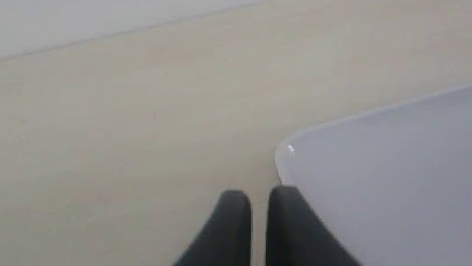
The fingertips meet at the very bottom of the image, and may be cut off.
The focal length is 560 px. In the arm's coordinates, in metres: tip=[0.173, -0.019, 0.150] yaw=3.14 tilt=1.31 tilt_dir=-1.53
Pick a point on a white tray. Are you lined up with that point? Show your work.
White tray: pixel (443, 201)
Where the gripper would land if it went straight down: below the picture
Offset right in the picture ≈ 0.088 m
Offset up in the picture ≈ 0.184 m
Picture right, in the arm's axes = (cos(yaw), sin(yaw)) = (cos(3.14), sin(3.14)) = (-1.000, 0.002)
Picture up, in the arm's axes = (-sin(yaw), cos(yaw)) = (-0.002, -1.000)
Move = offset right × picture right + offset up × picture up = 0.088 × (-1.000, 0.002) + 0.184 × (-0.002, -1.000) = (-0.088, -0.184) m
New position = tip + move = (0.173, -0.019) + (-0.088, -0.184) = (0.085, -0.203) m
Distance to move = √((-0.088)² + (-0.184)²) = 0.204 m
Lined up (within 0.02 m)? 0.204 ≥ 0.02, so no
